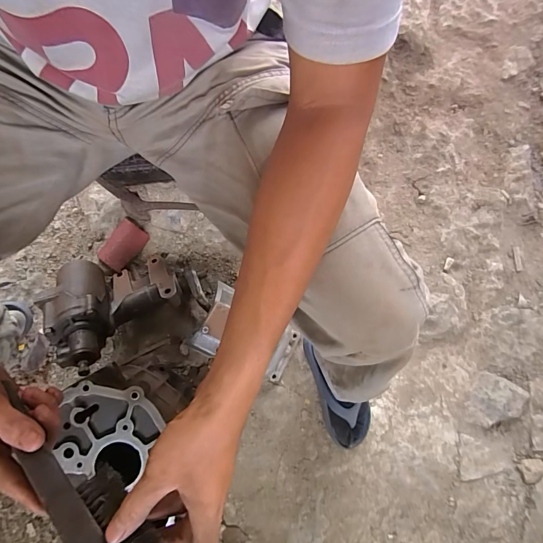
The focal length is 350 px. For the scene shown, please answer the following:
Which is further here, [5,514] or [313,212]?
[5,514]

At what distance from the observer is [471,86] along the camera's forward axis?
2.741 feet

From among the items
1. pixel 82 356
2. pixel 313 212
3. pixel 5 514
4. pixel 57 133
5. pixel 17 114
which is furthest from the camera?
pixel 5 514

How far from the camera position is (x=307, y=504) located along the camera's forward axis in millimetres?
706

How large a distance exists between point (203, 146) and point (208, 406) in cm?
27.6

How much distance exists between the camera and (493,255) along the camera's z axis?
79.8cm

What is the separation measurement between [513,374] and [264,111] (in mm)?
770

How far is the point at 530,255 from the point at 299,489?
28.68 inches

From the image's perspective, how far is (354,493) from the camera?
2.363 ft

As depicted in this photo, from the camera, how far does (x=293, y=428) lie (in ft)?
2.421

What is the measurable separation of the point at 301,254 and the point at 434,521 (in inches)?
28.74

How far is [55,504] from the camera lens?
25.9 centimetres

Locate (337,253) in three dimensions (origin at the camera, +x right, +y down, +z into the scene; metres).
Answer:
(0.057, -0.015, 0.305)

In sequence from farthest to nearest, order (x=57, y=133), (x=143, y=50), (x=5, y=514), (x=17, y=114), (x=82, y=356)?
1. (x=5, y=514)
2. (x=82, y=356)
3. (x=57, y=133)
4. (x=17, y=114)
5. (x=143, y=50)

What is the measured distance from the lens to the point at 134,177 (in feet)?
1.735

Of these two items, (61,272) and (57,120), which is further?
(61,272)

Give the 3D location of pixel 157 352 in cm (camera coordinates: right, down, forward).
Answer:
(-23.2, 16.5, 72.2)

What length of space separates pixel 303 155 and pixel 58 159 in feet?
1.053

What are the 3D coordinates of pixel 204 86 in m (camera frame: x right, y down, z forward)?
(-0.069, -0.191, 0.366)

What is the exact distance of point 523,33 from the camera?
0.846m

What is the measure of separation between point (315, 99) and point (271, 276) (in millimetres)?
135

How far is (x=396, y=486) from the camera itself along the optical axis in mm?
713

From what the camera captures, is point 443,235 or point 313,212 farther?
point 443,235
